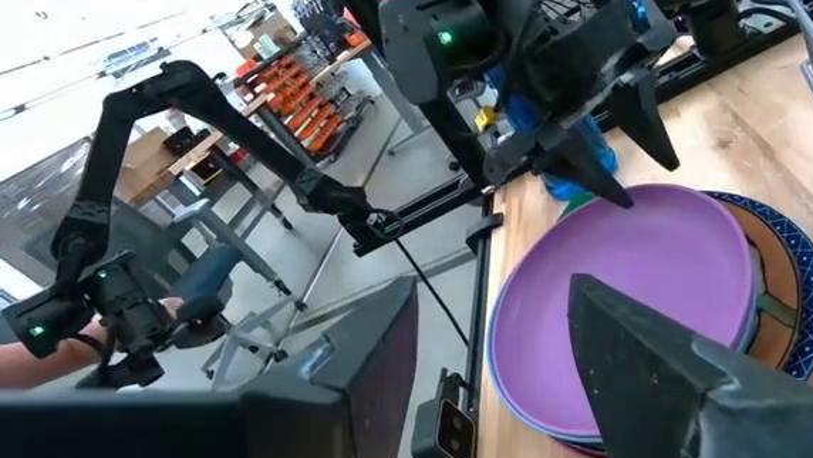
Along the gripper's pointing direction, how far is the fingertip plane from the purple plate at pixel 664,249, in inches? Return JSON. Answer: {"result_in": 8}
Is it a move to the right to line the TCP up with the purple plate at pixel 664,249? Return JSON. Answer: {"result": true}
